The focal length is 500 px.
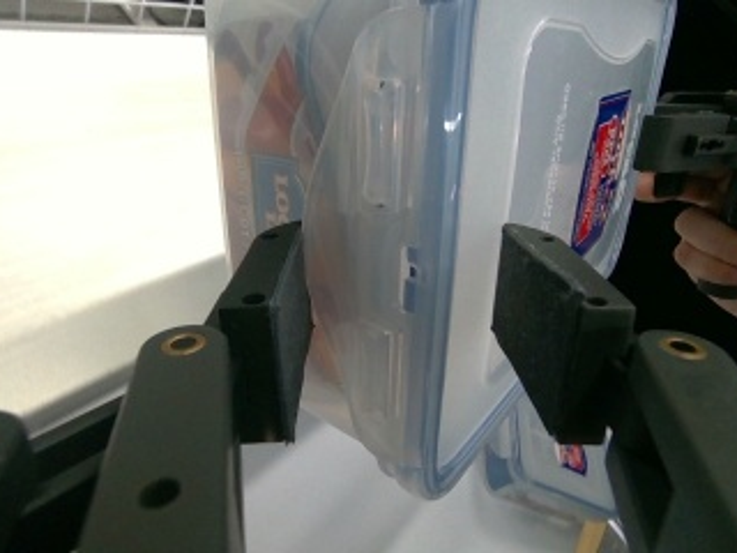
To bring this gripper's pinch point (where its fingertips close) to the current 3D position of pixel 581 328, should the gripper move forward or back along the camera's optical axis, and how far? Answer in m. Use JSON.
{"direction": "back", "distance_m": 0.031}

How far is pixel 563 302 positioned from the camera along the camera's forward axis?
86 mm

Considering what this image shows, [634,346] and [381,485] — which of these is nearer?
[634,346]

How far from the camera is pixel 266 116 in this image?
13.6cm

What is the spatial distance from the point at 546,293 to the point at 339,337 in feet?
0.191

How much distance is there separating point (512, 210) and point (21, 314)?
0.316 metres

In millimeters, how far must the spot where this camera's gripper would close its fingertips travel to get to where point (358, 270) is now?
14

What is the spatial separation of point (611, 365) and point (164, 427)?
68 mm

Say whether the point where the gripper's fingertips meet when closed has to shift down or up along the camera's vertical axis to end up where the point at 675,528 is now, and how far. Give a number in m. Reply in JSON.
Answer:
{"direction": "down", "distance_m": 0.028}

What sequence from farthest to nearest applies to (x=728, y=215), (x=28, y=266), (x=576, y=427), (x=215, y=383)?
(x=28, y=266), (x=728, y=215), (x=576, y=427), (x=215, y=383)

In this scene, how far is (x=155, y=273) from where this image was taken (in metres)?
0.382

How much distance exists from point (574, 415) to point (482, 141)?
0.058 meters

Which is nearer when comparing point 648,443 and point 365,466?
point 648,443

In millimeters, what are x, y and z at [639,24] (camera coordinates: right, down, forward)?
(104, -97, 191)

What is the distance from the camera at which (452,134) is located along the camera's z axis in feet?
0.312

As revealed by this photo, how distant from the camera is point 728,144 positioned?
0.678ft

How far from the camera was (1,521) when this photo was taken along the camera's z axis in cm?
5.5

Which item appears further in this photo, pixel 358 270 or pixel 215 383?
pixel 358 270

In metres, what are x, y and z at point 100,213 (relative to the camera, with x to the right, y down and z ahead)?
(-0.207, -0.049, 0.385)

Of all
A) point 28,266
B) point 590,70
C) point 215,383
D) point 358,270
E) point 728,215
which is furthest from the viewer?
point 28,266

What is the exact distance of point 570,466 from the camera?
42.9 cm

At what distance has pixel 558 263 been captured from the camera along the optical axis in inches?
3.63

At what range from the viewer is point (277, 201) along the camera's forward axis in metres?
0.146

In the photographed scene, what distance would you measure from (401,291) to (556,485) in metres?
0.382

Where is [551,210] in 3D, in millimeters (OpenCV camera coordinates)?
(63, -23, 171)

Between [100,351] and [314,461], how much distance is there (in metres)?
0.169

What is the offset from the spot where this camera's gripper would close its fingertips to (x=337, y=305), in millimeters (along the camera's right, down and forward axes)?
(-18, 5, 15)
